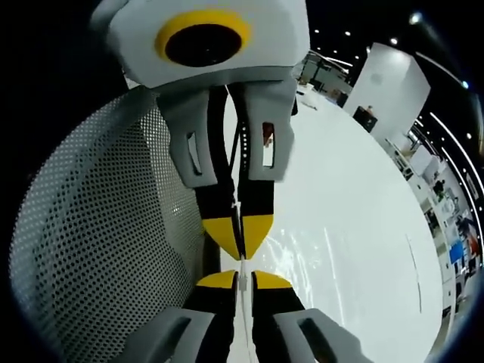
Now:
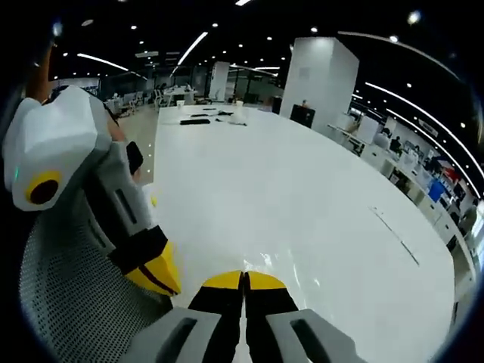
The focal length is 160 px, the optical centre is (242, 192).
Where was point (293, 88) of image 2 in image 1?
[361, 90]
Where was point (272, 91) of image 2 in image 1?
[339, 85]
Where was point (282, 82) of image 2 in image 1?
[352, 79]
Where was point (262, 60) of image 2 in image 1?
[335, 52]
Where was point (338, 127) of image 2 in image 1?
[394, 145]
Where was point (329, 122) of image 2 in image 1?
[387, 136]
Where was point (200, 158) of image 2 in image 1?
hidden
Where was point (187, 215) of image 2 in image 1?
hidden
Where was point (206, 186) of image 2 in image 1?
hidden
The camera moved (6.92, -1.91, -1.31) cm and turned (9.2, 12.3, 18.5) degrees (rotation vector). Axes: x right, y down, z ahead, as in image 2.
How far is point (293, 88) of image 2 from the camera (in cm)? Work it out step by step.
In image 1: (361, 90)
Lens distortion: too large to triangulate
Depth by eye ~ 229.0 cm
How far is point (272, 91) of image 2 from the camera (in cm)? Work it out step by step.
In image 1: (339, 85)
Lens distortion: too large to triangulate
Depth by eye ~ 444.7 cm
